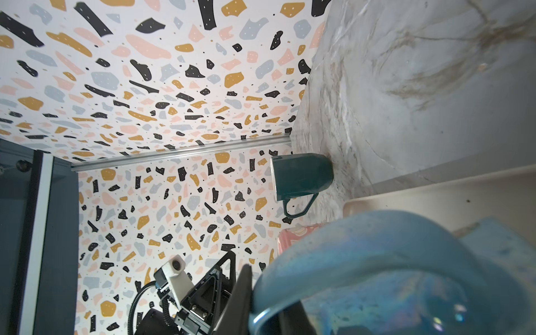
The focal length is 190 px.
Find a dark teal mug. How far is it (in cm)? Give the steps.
Position in the image: (302, 172)
Endpoints: (274, 188), (331, 183)
Size in the image = √((331 - 274)² + (188 - 183)²) = 57 px
Actual size ≈ 11.0 cm
Depth = focal length × actual size / size in the image = 190 × 11.0 / 57 = 36.7 cm
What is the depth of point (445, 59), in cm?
13.0
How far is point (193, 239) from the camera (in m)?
0.775
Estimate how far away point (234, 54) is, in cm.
40.3
